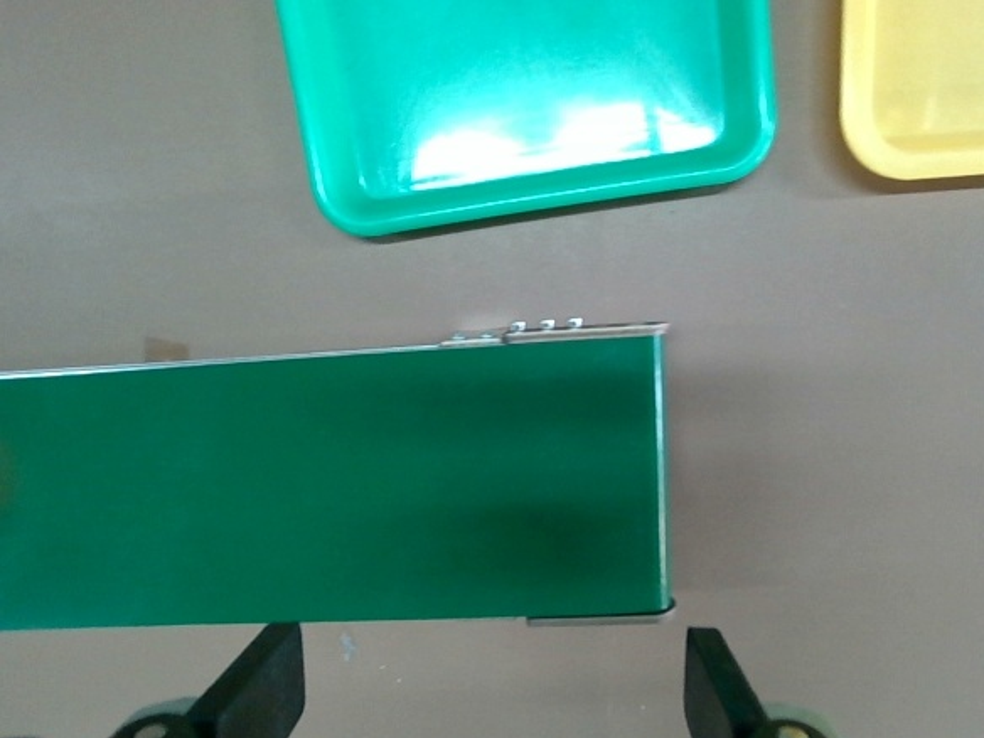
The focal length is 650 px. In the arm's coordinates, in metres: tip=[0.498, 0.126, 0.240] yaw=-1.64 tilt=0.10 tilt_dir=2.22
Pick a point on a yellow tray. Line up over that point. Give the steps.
Yellow tray: at (959, 103)
Spot straight below the gripper: (544, 461)
Offset right in the image ~ 0.225 m
Offset up in the image ~ 0.185 m
Image right, in the arm's axes = (cos(yaw), sin(yaw)) = (cos(-1.64), sin(-1.64)) = (-0.069, -0.998)
Image up, in the arm's axes = (-sin(yaw), cos(yaw)) = (0.998, -0.069)
Move = offset right * image right + offset up * image up = 0.225 * (-0.069, -0.998) + 0.185 * (0.998, -0.069) = (0.169, -0.237) m
New position = tip + move = (0.498, 0.126) + (0.169, -0.237) = (0.667, -0.111) m
Distance to move = sqrt(0.169**2 + (-0.237)**2) = 0.291 m
Lined up before the move (within 0.02 m)? 0.291 >= 0.02, so no
